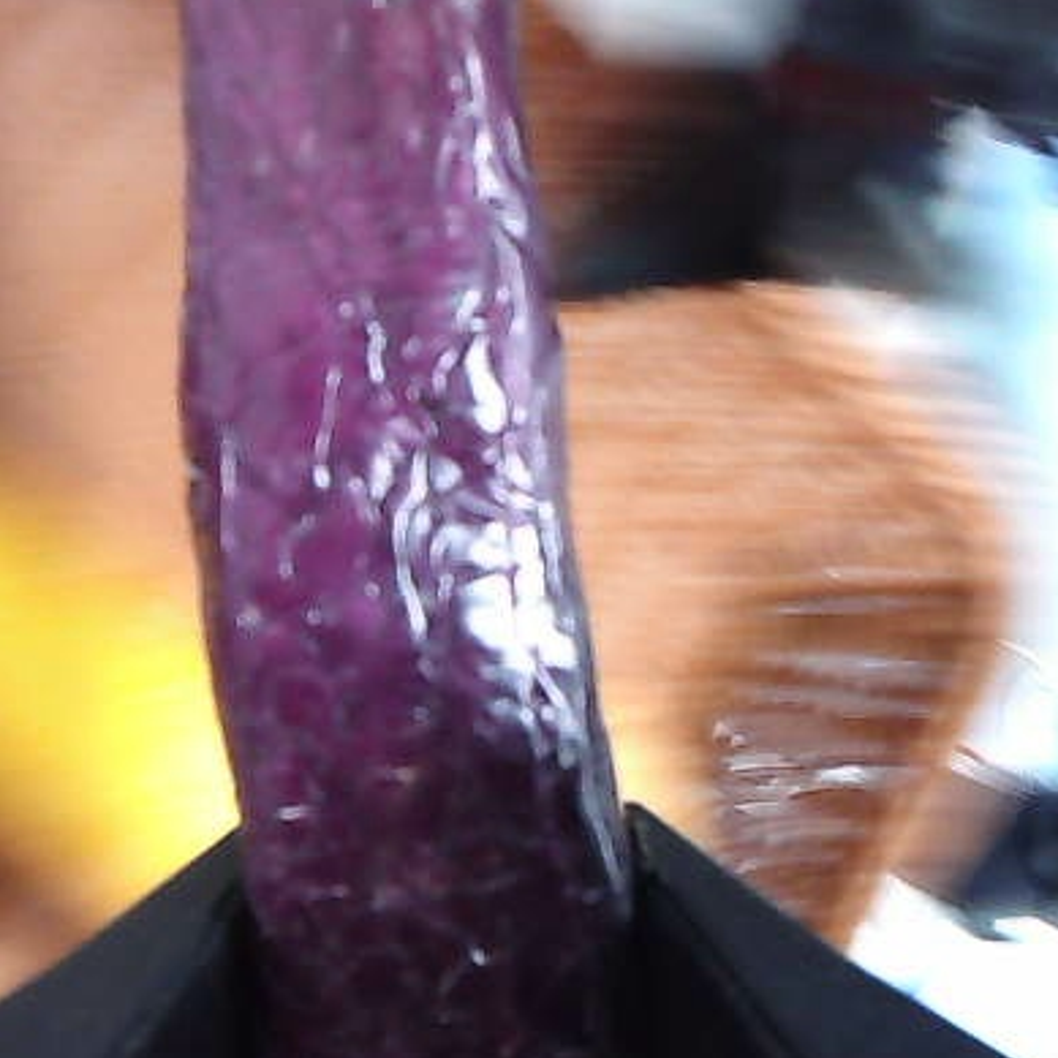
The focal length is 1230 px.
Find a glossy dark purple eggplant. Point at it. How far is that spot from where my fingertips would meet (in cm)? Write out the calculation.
Where the fingertips would meet: at (449, 846), depth ≈ 13.3 cm
Glossy dark purple eggplant: at (390, 569), depth ≈ 10.0 cm
Forward = object depth - fingertip depth = 10.0 - 13.3 = -3.3 cm
Right of the fingertips ≈ -0.5 cm
Down from the fingertips ≈ -2.9 cm
Distance = sqrt(forward^2 + right^2 + down^2) = sqrt((-3.3)^2 + (-0.5)^2 + (-2.9)^2) = 4.4 cm
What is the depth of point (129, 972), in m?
0.09
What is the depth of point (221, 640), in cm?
10.4
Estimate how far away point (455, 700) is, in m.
0.10
